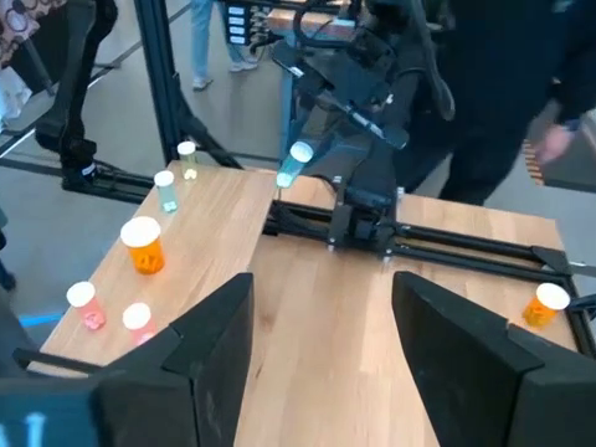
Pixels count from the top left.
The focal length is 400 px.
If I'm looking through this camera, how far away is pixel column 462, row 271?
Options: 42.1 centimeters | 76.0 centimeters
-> 76.0 centimeters
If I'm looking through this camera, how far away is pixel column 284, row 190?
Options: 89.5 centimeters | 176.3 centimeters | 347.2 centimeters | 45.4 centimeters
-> 89.5 centimeters
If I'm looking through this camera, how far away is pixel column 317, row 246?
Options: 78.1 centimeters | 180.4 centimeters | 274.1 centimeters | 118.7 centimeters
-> 78.1 centimeters
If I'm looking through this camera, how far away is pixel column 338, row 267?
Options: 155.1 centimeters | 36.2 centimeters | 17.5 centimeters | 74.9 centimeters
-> 74.9 centimeters
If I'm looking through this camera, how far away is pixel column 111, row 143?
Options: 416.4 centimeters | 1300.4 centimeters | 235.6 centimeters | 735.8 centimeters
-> 235.6 centimeters
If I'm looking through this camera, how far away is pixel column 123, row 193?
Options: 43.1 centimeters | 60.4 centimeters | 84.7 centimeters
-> 84.7 centimeters
